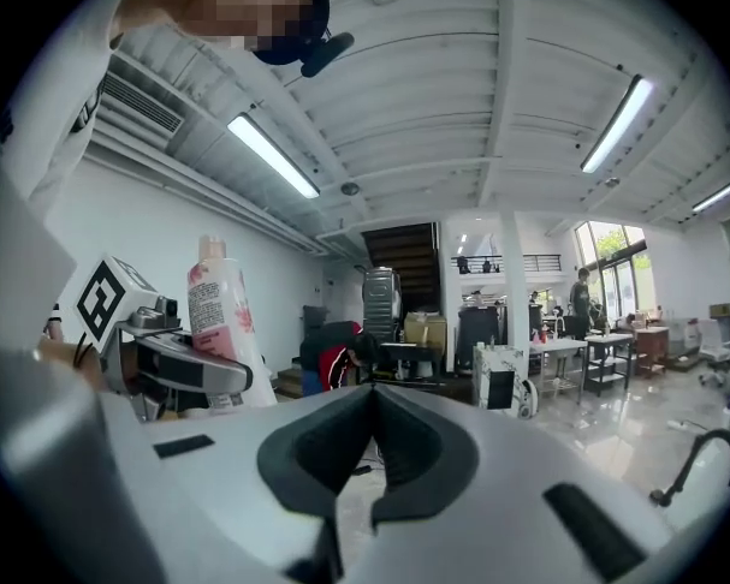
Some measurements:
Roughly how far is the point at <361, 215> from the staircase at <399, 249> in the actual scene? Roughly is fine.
approximately 112 cm
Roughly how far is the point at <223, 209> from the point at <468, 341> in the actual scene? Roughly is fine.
approximately 409 cm
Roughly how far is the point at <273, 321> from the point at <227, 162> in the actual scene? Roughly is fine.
approximately 257 cm
